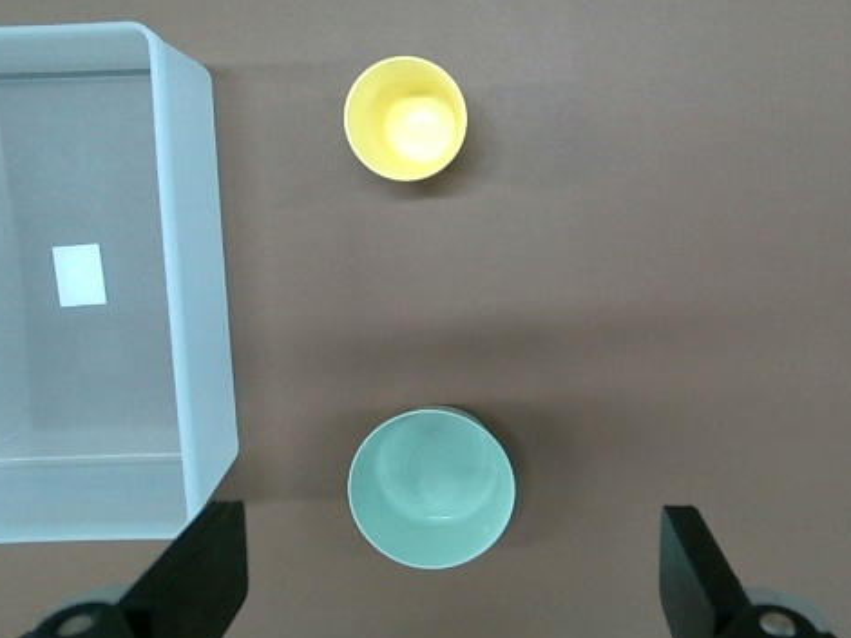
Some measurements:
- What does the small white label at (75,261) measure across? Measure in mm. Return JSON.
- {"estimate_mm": 35}
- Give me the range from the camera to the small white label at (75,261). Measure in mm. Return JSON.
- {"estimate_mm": 524}
